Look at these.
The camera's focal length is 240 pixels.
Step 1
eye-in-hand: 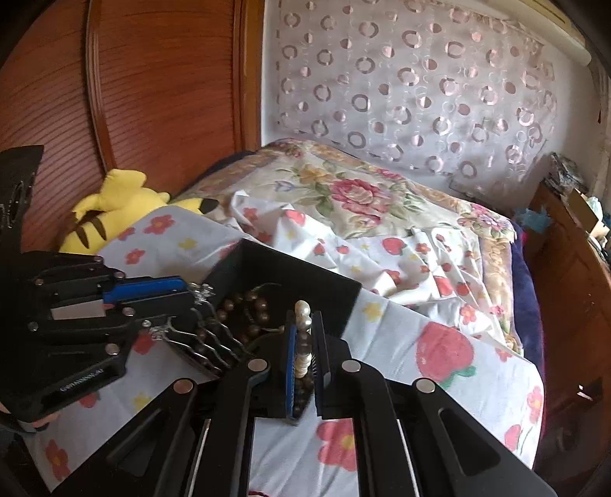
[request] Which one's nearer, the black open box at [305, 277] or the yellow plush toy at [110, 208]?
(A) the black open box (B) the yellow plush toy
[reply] (A) the black open box
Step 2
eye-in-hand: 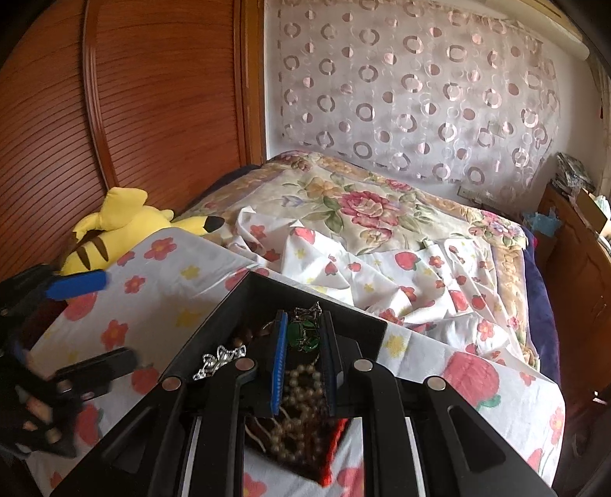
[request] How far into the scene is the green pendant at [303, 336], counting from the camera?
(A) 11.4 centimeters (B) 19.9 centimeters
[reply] (A) 11.4 centimeters
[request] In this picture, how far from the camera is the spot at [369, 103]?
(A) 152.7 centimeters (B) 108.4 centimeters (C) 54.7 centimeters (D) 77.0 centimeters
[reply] (A) 152.7 centimeters
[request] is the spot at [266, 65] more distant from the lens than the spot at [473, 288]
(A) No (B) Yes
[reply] (B) Yes
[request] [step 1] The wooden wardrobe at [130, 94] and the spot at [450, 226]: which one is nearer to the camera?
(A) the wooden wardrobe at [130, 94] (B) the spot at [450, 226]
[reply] (A) the wooden wardrobe at [130, 94]
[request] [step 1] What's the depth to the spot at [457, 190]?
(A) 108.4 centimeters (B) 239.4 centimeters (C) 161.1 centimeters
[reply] (C) 161.1 centimeters
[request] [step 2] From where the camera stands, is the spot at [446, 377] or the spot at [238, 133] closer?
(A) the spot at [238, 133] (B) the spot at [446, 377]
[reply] (B) the spot at [446, 377]
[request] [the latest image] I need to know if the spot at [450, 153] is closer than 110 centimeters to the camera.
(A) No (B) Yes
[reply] (A) No
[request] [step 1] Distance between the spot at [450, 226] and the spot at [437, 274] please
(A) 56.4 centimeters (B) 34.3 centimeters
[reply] (B) 34.3 centimeters
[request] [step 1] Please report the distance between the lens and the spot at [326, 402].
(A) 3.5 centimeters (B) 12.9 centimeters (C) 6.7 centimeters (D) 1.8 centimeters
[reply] (C) 6.7 centimeters
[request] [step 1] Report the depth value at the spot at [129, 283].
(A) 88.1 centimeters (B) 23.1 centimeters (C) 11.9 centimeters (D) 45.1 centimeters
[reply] (C) 11.9 centimeters
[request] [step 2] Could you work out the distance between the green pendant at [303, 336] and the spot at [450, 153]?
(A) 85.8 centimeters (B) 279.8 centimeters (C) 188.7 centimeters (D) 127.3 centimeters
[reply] (C) 188.7 centimeters
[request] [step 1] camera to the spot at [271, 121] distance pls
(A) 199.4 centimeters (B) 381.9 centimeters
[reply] (A) 199.4 centimeters
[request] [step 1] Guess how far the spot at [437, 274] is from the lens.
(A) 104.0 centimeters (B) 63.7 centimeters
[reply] (B) 63.7 centimeters
